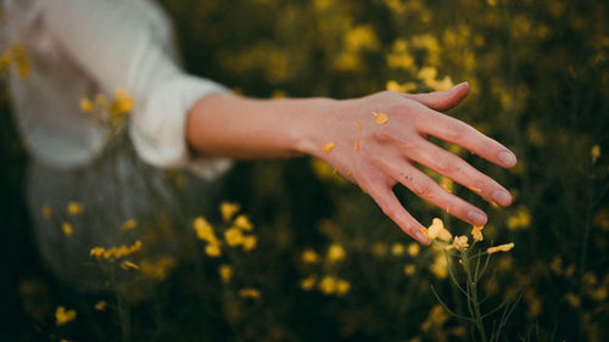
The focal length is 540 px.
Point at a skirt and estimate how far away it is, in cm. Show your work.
Position in the image: (112, 217)
Endpoints: (34, 226), (212, 202)
Apparent size = √((212 - 34)² + (226 - 202)²) = 180 px
Real size ≈ 26.1 cm
Distance = focal length × real size / apparent size = 540 × 26.1 / 180 = 78.3 cm
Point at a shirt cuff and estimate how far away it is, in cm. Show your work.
Position in the image: (172, 125)
Endpoints: (165, 80), (180, 167)
Apparent size = √((180 - 165)² + (167 - 80)²) = 88 px
Real size ≈ 9.5 cm
Distance = focal length × real size / apparent size = 540 × 9.5 / 88 = 58.3 cm
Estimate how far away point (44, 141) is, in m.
0.804
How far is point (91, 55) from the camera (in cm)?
64.5
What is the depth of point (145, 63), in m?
0.629
